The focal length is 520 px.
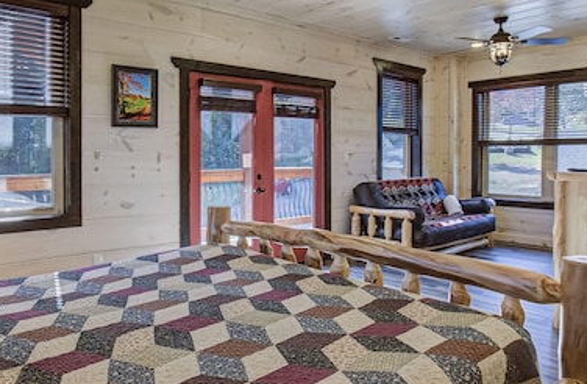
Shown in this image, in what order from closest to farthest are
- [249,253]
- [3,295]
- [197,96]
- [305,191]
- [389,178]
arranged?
[3,295] → [249,253] → [197,96] → [305,191] → [389,178]

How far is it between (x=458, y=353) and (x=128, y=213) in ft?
10.4

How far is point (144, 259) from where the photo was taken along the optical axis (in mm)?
2445

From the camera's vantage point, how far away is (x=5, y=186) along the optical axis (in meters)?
3.48

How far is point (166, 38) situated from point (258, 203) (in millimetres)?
1793

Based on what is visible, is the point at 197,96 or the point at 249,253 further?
the point at 197,96

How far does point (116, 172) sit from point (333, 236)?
2273 millimetres

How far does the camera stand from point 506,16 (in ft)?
18.0

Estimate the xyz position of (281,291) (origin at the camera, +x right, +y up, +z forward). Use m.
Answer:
(-0.05, -0.38, 1.99)

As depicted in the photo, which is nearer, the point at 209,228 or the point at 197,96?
the point at 209,228

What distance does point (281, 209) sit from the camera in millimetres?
5482

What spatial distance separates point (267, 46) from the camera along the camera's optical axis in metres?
5.19

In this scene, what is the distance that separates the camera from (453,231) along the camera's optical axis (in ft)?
19.5

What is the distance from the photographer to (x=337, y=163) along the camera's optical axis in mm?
5985

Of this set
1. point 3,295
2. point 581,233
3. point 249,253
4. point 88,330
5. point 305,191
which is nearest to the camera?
point 88,330

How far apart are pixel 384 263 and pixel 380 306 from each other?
36cm

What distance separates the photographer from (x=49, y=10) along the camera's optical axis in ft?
11.7

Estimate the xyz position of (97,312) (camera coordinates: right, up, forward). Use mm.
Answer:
(-655, -403, 1666)

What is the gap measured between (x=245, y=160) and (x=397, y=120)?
2.56 meters

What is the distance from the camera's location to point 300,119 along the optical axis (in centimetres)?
563

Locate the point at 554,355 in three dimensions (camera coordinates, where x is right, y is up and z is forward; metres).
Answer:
(1.54, -0.97, 3.22)

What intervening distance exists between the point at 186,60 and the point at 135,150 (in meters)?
0.93

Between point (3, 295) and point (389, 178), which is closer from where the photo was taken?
point (3, 295)
